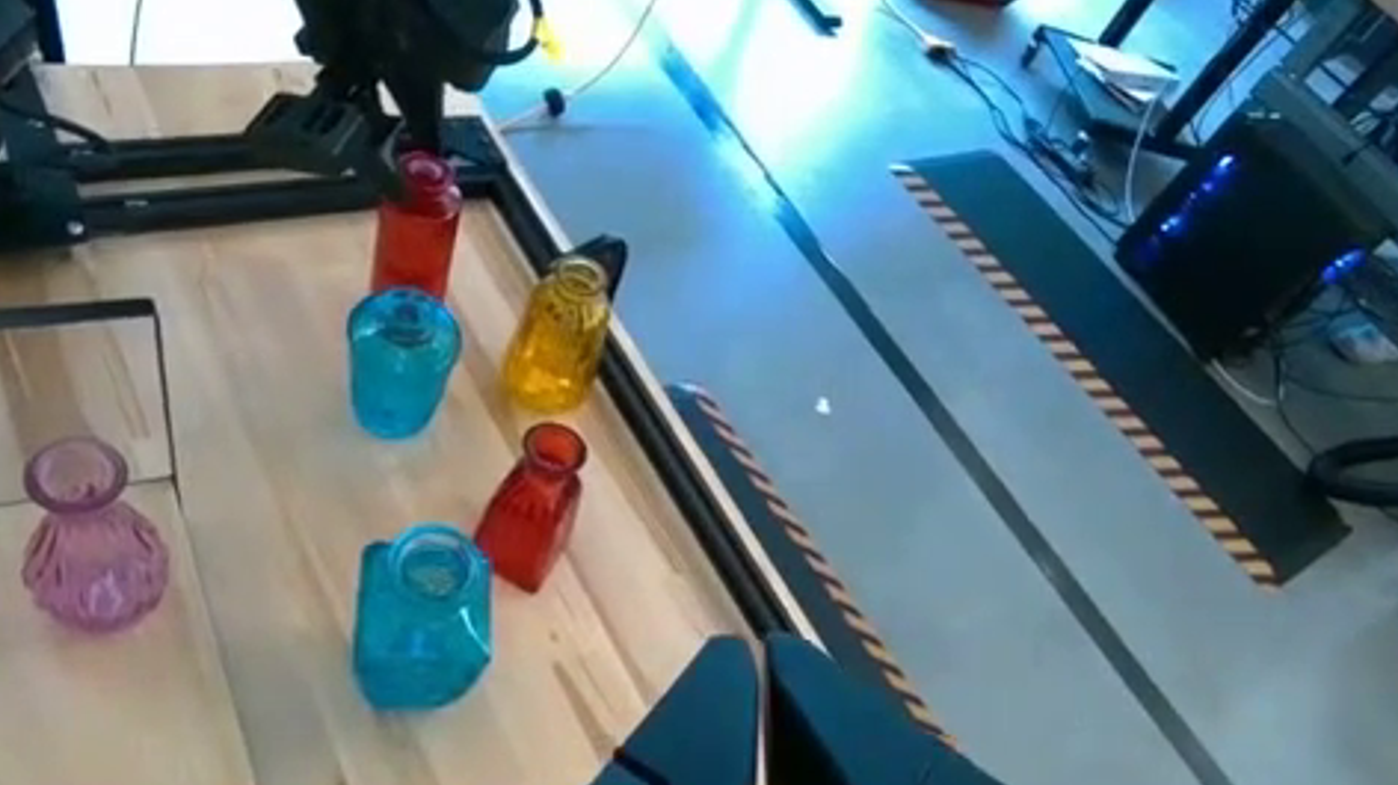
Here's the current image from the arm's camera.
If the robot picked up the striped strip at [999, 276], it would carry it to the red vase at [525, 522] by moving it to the left in the frame.
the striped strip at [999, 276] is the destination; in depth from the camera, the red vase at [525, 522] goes farther
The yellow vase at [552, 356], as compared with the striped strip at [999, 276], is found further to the left in the image.
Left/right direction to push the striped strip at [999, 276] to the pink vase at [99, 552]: left.
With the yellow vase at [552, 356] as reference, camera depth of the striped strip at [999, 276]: farther.
